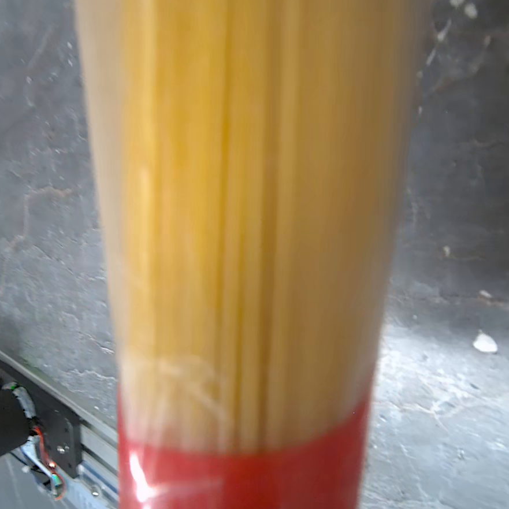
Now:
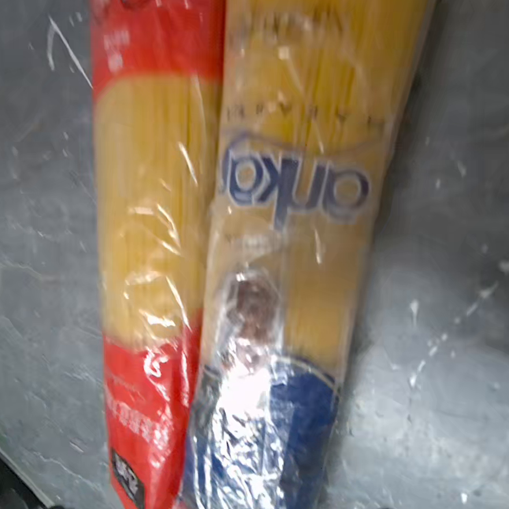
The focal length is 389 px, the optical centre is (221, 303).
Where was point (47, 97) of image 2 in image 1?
[50, 15]
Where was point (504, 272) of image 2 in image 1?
[454, 7]
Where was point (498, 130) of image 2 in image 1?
out of view
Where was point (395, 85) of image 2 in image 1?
out of view
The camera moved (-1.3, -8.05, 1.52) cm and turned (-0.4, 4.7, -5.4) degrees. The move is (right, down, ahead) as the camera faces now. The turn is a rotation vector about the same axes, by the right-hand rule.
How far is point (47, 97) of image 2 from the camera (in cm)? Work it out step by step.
In image 1: (50, 15)
Lens distortion: small, but non-square pixels can throw off triangulation
Depth by eye ≈ 24.6 cm
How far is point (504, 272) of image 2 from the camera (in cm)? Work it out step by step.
In image 1: (454, 7)
Lens distortion: small, but non-square pixels can throw off triangulation
Depth by eye ≈ 12.6 cm
